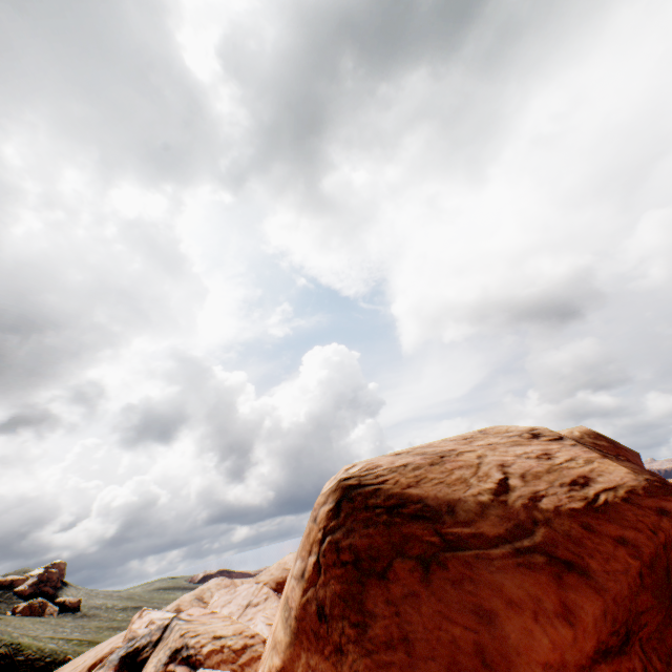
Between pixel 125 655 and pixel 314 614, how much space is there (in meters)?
14.9

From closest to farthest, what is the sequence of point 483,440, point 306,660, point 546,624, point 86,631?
point 546,624 < point 306,660 < point 483,440 < point 86,631

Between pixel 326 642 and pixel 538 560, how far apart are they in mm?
4523

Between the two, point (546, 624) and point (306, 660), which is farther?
point (306, 660)

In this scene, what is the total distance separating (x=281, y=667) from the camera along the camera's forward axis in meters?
7.46

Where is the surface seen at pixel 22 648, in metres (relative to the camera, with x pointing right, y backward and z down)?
(-29.12, -31.22, 29.02)

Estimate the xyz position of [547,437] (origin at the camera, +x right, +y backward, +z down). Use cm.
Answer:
(706, -1122, 338)

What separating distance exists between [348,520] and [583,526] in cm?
480

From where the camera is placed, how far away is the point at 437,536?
6945 millimetres

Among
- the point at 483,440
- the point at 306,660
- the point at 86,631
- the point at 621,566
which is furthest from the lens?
the point at 86,631

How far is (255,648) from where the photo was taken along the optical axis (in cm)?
1465

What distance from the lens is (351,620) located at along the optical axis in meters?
6.61

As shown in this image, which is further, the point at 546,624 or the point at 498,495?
the point at 498,495

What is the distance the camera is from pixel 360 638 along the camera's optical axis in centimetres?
639

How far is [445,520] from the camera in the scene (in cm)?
723

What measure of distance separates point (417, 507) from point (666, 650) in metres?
5.00

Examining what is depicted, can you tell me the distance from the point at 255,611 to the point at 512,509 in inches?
776

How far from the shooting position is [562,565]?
616cm

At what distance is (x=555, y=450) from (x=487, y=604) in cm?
576

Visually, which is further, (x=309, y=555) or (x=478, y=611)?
(x=309, y=555)

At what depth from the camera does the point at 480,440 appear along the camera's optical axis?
12211 millimetres

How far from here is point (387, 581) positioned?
6684mm

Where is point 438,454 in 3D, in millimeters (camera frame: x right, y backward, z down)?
(3123, -10250, 3604)
